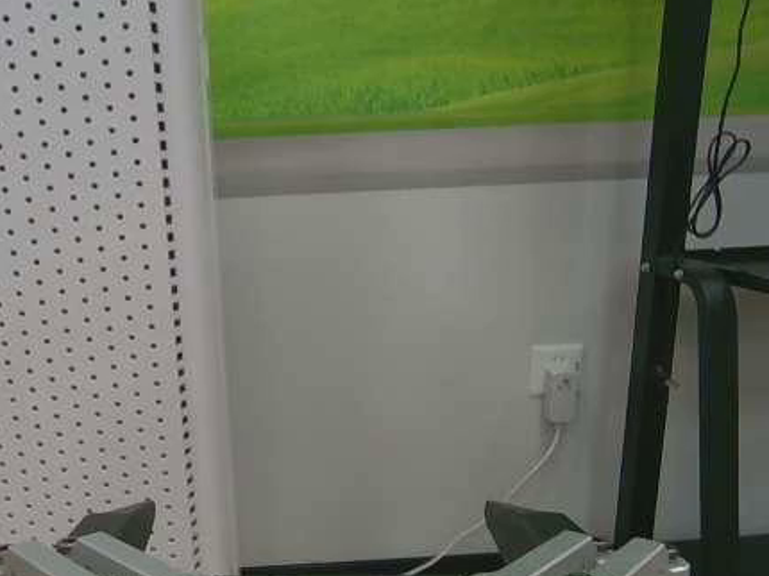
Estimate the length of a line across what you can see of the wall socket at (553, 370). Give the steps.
Actual size: about 8.1 cm
Edges: (530, 370), (582, 370)
Size in pixels = 582 - 530 = 52 px
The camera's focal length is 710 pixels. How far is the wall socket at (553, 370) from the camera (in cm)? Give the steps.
Depth = focal length * actual size / size in pixels = 710 * 8.1 / 52 = 110.6 cm
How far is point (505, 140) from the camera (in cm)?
103.5
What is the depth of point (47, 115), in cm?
52.0
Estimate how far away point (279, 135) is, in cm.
102.2
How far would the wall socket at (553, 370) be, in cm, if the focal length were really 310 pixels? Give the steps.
Depth = focal length * actual size / size in pixels = 310 * 8.1 / 52 = 48.3 cm
